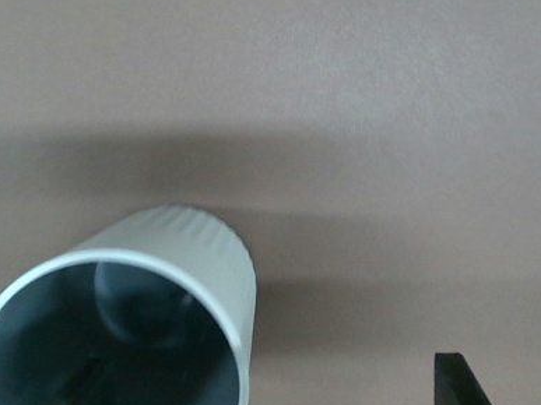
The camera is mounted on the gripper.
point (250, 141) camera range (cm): 23.8
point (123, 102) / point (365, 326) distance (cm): 14.7
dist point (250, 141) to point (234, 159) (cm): 1.1
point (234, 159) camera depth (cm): 24.0
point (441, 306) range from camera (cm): 24.6
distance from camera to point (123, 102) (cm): 23.7
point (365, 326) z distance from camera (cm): 25.0
